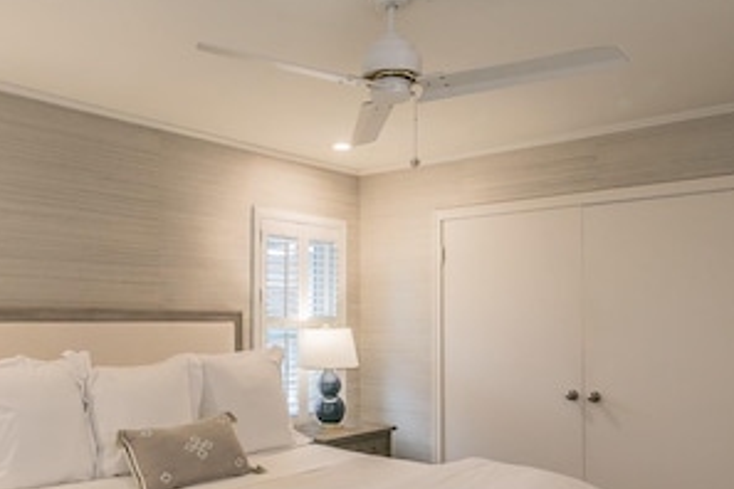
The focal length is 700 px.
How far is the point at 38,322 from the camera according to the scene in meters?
3.16

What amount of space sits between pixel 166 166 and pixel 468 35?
1.91 metres

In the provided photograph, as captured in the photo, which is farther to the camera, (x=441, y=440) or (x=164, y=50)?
(x=441, y=440)

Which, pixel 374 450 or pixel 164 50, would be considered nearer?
pixel 164 50

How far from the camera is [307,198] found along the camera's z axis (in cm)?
492

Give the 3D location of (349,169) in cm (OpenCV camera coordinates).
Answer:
(-16, -53, 523)

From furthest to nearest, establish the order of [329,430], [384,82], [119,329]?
[329,430] > [119,329] > [384,82]

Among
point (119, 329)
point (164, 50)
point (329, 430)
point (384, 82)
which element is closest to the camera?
point (384, 82)

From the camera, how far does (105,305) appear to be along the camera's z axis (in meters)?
3.55

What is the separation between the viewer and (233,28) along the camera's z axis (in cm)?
272

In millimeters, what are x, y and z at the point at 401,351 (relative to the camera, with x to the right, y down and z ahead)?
(219, 788, 5072)

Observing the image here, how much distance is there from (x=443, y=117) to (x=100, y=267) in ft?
6.61

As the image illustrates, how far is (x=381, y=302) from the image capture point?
5202 millimetres

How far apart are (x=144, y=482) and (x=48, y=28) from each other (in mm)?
1770

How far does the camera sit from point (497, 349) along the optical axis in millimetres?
4630

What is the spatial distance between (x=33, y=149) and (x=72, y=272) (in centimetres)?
63

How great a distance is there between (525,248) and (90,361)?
274 cm

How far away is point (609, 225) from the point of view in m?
4.31

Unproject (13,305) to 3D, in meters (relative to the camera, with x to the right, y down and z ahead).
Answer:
(-1.68, 0.29, 3.14)

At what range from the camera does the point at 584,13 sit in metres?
2.76

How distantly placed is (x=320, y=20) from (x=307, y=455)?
1.92m

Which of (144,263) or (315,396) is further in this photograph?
(315,396)

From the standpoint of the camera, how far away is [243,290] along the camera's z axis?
14.3ft
